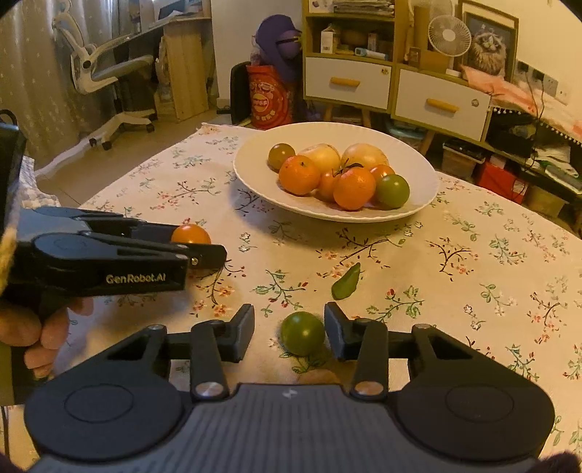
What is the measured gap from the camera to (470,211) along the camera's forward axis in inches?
10.12

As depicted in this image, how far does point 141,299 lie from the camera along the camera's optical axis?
18.9 cm

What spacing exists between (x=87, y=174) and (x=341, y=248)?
4.974 feet

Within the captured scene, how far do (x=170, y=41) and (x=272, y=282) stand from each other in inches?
67.89

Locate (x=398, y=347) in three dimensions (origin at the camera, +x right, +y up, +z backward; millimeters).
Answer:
(40, -36, -87)

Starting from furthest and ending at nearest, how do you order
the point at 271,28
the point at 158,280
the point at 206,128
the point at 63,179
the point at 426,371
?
the point at 63,179 → the point at 271,28 → the point at 206,128 → the point at 158,280 → the point at 426,371

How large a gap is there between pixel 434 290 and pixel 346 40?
1.160 metres

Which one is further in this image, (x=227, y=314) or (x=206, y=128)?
(x=206, y=128)

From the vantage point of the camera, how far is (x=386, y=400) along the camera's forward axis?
0.054 m

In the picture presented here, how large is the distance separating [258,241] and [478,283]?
0.646ft

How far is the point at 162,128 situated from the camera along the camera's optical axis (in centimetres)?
149.8

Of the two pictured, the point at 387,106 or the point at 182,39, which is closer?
the point at 387,106

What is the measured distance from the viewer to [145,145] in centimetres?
130.3

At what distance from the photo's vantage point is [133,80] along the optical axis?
4.696ft

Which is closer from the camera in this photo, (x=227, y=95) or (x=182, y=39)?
(x=182, y=39)

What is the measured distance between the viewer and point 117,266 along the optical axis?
108 millimetres

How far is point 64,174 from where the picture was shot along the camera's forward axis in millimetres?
1198

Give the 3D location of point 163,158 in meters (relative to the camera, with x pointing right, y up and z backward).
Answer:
(-0.188, 0.133, -0.361)

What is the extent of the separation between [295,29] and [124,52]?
55.73 inches

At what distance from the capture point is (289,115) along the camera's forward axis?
4.134 feet

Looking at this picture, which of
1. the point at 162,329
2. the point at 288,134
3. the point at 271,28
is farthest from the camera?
the point at 271,28

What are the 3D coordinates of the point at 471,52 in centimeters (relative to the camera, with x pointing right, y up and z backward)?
(77.7, 82.6, -71.9)

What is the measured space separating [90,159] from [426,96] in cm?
181.5
